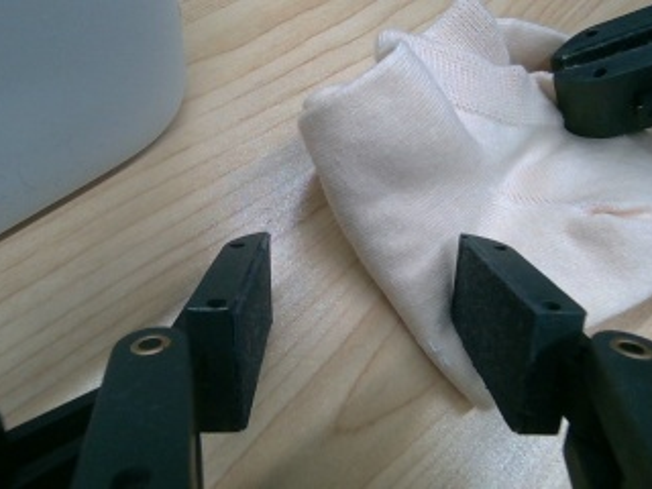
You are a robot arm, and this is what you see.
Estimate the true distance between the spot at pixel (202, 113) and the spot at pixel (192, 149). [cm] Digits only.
1.5
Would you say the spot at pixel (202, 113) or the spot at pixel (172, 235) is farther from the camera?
spot at pixel (202, 113)
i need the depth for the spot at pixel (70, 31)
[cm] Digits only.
8.5
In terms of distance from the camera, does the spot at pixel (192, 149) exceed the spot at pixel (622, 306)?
Yes.
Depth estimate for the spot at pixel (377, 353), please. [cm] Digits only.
11.0
